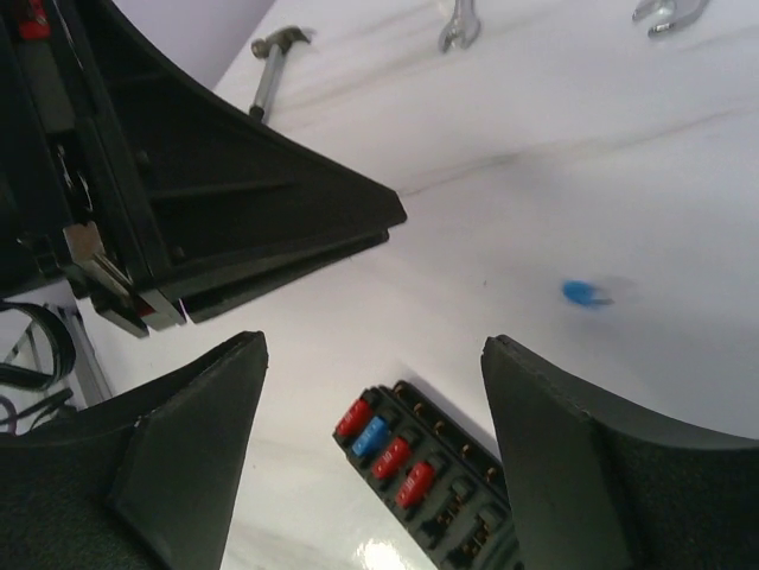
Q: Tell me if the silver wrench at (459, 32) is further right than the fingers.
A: yes
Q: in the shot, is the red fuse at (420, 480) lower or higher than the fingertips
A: lower
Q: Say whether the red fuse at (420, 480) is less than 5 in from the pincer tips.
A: yes
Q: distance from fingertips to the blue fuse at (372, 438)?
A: 82 mm
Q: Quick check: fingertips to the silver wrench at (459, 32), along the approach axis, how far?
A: 291 mm
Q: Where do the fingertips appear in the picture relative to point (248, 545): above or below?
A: above
